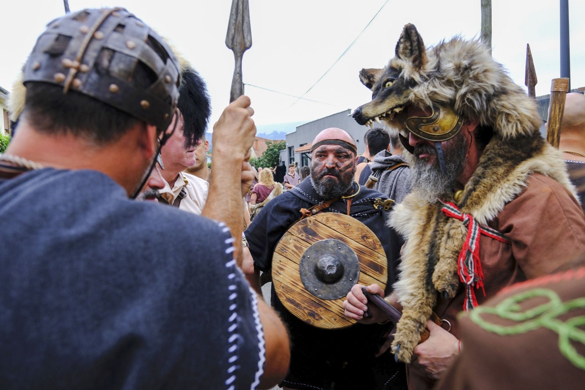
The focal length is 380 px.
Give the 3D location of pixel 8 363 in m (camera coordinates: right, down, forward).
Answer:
(-0.46, 0.27, 0.61)

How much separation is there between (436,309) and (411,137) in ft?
2.86

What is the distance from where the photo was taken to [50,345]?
622 millimetres

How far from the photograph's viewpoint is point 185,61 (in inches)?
75.2

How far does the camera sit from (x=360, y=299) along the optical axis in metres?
2.17

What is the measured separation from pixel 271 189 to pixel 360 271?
23.0 ft

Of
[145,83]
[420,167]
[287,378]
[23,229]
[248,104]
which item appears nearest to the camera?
[23,229]

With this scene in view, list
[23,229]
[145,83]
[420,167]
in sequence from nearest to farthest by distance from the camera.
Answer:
[23,229] < [145,83] < [420,167]

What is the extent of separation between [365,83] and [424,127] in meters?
0.52

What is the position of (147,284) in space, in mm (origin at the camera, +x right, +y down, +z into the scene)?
(-260, 161, 681)

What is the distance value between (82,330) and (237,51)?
1.55 meters

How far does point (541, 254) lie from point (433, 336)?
0.57m

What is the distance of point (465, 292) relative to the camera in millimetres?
1663

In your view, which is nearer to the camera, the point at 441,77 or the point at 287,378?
the point at 441,77

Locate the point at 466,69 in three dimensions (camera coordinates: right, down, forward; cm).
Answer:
(81, -58, 175)

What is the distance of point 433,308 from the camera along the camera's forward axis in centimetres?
177

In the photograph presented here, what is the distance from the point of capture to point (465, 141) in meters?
1.83

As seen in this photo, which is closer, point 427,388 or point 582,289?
point 582,289

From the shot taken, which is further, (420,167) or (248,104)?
(420,167)

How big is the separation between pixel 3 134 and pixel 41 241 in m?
14.0

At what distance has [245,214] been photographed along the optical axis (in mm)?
3127

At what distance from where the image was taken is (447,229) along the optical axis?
1742mm

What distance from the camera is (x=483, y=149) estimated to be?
1820 mm
